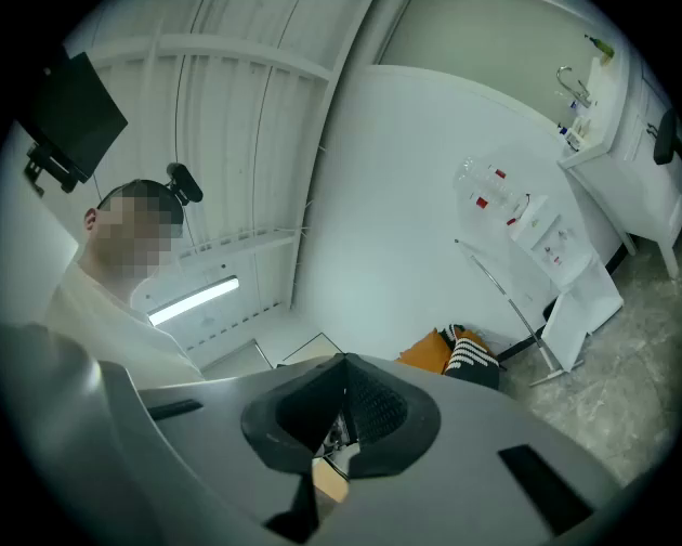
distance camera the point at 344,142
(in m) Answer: I'd say 1.39 meters.
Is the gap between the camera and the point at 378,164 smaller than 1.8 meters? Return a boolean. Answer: true
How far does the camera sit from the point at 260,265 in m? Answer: Its depth is about 2.39 meters.
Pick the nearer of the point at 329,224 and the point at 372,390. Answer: The point at 372,390, by the look of it.
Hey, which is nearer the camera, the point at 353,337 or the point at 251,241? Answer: Closer: the point at 251,241
